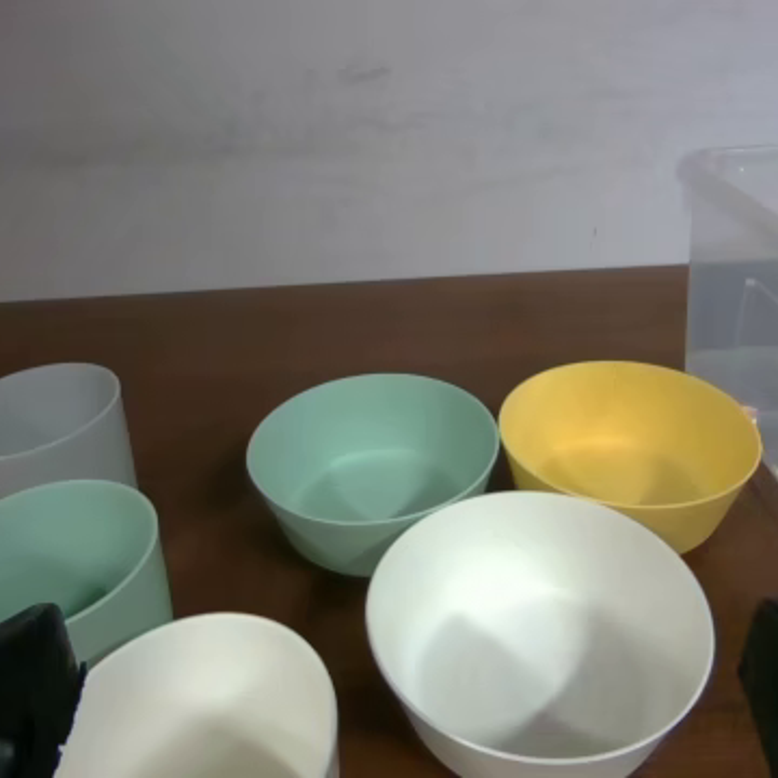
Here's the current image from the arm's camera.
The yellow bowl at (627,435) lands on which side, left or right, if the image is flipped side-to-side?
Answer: Left
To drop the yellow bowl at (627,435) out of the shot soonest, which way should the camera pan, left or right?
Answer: Left
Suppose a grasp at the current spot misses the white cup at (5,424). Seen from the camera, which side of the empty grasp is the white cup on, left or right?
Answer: Left
